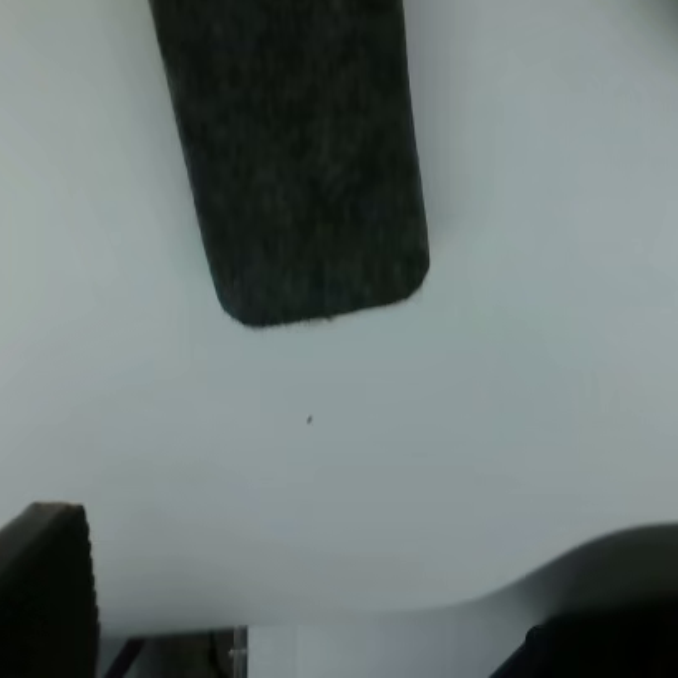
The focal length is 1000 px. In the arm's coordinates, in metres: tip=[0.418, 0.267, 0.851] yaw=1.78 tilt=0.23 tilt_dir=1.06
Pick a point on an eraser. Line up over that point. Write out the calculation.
Eraser: pixel (284, 98)
Spot straight below the gripper: (298, 166)
Gap right in the picture ≈ -0.002 m
Gap up in the picture ≈ 0.015 m
Picture right, in the arm's axes = (cos(yaw), sin(yaw)) = (cos(1.78), sin(1.78)) = (-0.208, 0.978)
Picture up, in the arm's axes = (-sin(yaw), cos(yaw)) = (-0.978, -0.208)
Move = gap right * picture right + gap up * picture up = -0.002 * (-0.208, 0.978) + 0.015 * (-0.978, -0.208) = (-0.014, -0.005) m
Target = tip + move = (0.418, 0.267) + (-0.014, -0.005) = (0.404, 0.262) m
Length of the move = sqrt((-0.014)^2 + (-0.005)^2) = 0.015 m
Lined up to begin with (within 0.02 m)? 0.015 < 0.02, so yes
